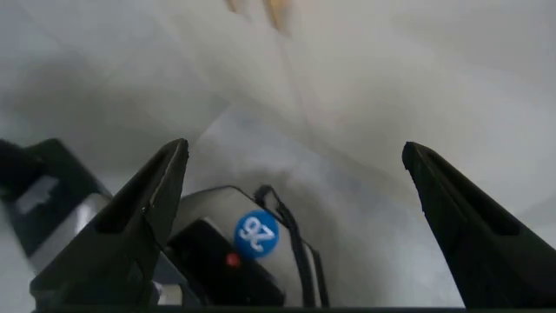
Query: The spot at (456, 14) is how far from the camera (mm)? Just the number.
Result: 194
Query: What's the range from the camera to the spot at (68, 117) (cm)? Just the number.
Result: 68.6
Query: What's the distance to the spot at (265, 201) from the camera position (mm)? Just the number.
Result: 665
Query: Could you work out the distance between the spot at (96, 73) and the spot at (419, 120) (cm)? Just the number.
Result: 71.2
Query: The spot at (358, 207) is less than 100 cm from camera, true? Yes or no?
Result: yes
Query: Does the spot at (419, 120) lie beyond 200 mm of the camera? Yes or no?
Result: yes
